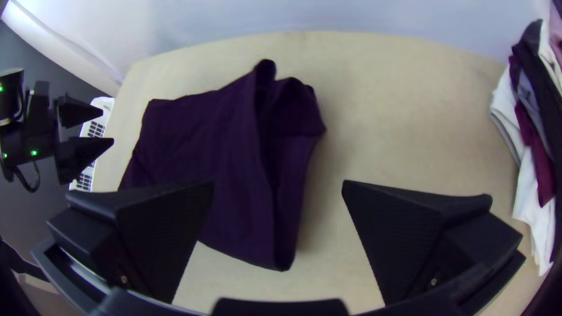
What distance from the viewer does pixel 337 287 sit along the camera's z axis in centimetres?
16.9

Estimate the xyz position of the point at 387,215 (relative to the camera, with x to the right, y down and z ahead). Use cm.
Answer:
(4.0, 3.0, 6.4)

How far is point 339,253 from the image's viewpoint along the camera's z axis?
0.601 ft

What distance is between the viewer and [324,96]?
0.247 metres

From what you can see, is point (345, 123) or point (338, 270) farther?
point (345, 123)

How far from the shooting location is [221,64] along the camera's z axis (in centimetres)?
33.2

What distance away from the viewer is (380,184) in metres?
0.192

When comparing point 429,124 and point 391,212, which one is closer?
point 391,212

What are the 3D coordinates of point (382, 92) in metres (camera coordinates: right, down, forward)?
(0.124, -0.052, 0.222)

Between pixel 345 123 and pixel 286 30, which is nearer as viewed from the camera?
pixel 345 123

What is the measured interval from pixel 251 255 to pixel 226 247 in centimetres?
3.1

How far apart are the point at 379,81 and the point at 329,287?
254 mm

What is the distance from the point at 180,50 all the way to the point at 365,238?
0.500 meters

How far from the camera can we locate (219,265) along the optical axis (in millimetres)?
219

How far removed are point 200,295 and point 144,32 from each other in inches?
27.17

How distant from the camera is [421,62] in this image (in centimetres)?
21.3

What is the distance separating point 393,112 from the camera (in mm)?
211

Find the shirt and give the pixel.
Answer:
[229, 152]
